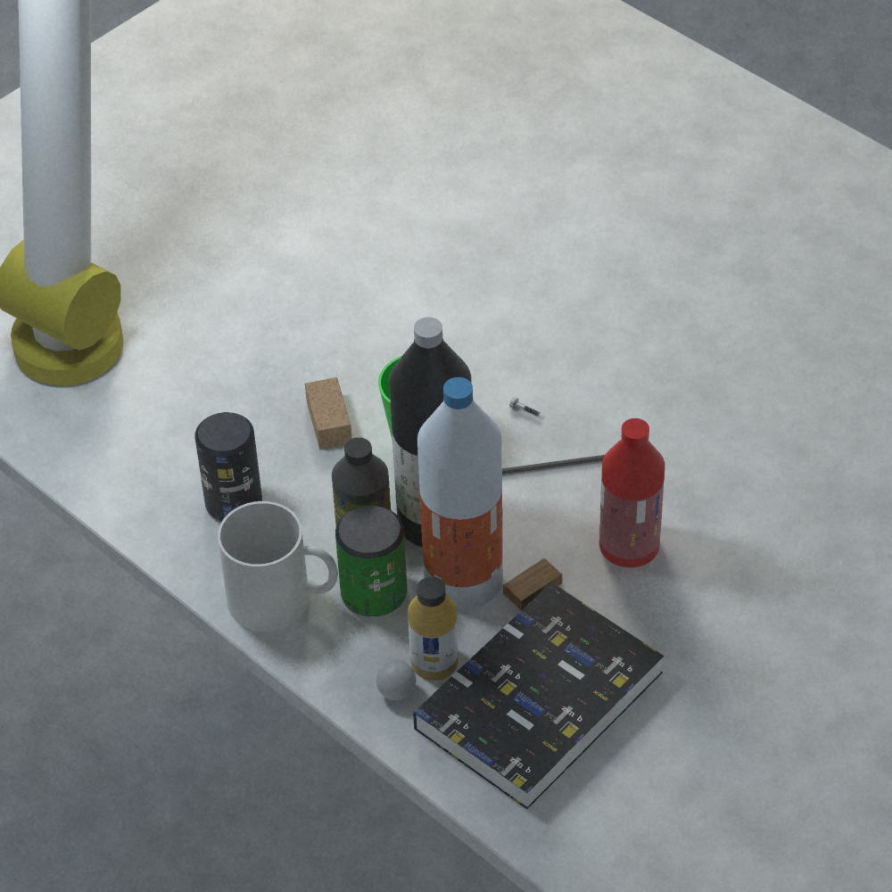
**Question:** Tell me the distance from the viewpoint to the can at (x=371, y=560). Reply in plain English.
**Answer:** Looking through the camera, the can at (x=371, y=560) is about 2.58 metres away.

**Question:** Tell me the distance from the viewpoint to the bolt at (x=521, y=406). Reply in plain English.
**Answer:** Looking through the camera, the bolt at (x=521, y=406) is about 2.85 metres away.

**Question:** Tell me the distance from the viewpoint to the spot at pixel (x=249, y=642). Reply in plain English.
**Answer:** Looking through the camera, the spot at pixel (x=249, y=642) is about 2.64 metres away.

